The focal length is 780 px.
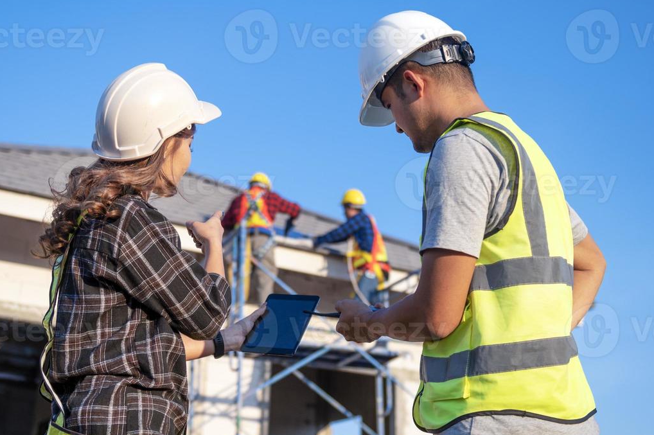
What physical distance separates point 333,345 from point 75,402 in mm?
8605

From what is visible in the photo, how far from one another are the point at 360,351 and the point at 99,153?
8.94 meters

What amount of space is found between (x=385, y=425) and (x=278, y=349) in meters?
11.8

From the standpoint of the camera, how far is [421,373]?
7.27 ft

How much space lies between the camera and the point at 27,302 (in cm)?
1000

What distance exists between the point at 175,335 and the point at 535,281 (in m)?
1.13

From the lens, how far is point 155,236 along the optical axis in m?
2.46

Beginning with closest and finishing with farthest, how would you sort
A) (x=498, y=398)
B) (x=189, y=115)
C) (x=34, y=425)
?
(x=498, y=398), (x=189, y=115), (x=34, y=425)

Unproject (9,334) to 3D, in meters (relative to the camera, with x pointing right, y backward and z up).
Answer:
(-4.47, -10.92, -1.65)

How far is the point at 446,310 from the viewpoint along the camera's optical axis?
2.07 metres

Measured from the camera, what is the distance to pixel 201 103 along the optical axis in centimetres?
299

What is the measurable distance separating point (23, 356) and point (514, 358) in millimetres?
14099

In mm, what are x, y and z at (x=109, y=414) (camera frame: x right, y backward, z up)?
(-627, -2249, -567)

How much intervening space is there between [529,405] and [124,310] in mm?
1233

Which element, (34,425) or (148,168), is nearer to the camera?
(148,168)

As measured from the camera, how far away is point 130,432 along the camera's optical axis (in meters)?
2.26

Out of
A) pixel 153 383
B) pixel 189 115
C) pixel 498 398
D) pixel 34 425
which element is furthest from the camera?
pixel 34 425

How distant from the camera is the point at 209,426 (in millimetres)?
10654

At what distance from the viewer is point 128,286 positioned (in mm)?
2400

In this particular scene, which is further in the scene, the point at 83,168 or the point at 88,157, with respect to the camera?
the point at 88,157

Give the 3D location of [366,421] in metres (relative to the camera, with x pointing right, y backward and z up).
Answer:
(0.72, -14.40, -3.71)

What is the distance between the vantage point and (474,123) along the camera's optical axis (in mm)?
2221

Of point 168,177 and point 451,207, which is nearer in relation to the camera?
point 451,207
